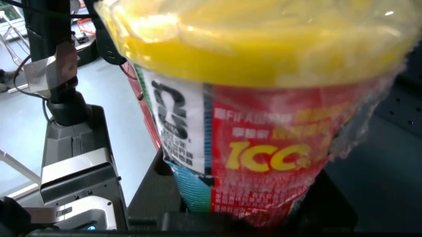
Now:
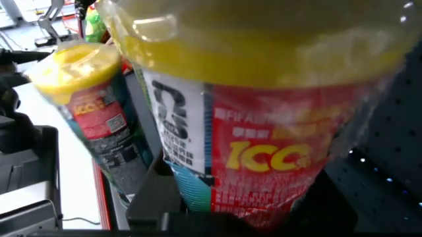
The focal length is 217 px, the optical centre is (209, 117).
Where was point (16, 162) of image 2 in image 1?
[74, 134]
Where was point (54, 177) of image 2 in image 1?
[109, 145]
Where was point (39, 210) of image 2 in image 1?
[102, 171]
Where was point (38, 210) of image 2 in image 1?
[101, 171]
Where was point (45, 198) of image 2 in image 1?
[106, 161]
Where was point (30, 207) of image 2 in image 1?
[95, 168]
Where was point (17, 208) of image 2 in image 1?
[83, 169]
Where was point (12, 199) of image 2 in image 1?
[78, 162]
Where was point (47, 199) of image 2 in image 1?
[108, 161]
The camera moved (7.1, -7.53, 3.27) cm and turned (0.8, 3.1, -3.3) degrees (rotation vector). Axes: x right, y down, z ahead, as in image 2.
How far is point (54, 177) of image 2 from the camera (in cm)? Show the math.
Match in image 1: (109, 145)
Lens distortion: small
With the camera's turn undone = (109, 145) rotated by (-0.8, -3.1, 3.3) degrees = (93, 143)
Shift in x = 93 - 54 = 39 px
Pixels from centre = 93 - 209 = -116 px
Depth = (focal length · move right - pixels from centre · move ahead) / shift = (217 · 7.1 - (-116) · 3.27) / 39 = (1540.7 - (-379.32)) / 39 = 1920.02 / 39 = 49.2 cm
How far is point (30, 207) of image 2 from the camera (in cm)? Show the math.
Match in image 1: (95, 168)
Lens distortion: small
With the camera's turn undone = (95, 168) rotated by (-0.8, -3.1, 3.3) degrees = (76, 166)
Shift in x = 76 - 30 = 46 px
Pixels from centre = 76 - 209 = -133 px
Depth = (focal length · move right - pixels from centre · move ahead) / shift = (217 · 7.1 - (-133) · 3.27) / 46 = (1540.7 - (-434.91)) / 46 = 1975.61 / 46 = 42.9 cm
